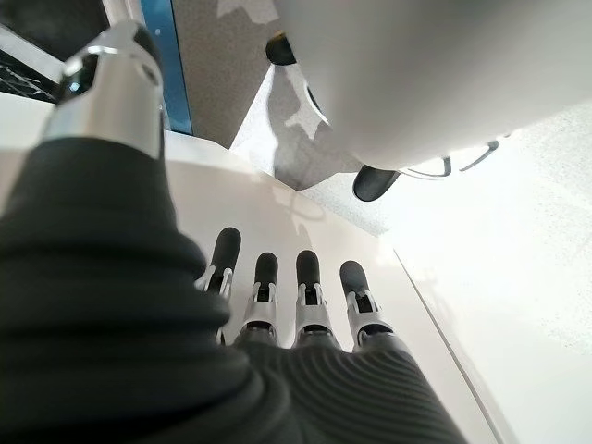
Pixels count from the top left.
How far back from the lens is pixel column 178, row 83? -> approximately 41.7 cm
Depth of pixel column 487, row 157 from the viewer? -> approximately 58.9 cm
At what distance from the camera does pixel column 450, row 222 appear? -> approximately 61.0 cm
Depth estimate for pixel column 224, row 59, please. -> approximately 64.2 cm
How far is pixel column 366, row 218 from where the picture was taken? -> approximately 64.0 cm
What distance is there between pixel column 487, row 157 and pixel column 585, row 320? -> approximately 36.0 cm
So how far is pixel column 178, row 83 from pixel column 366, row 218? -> approximately 45.4 cm
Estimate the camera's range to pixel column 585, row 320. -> approximately 56.6 cm
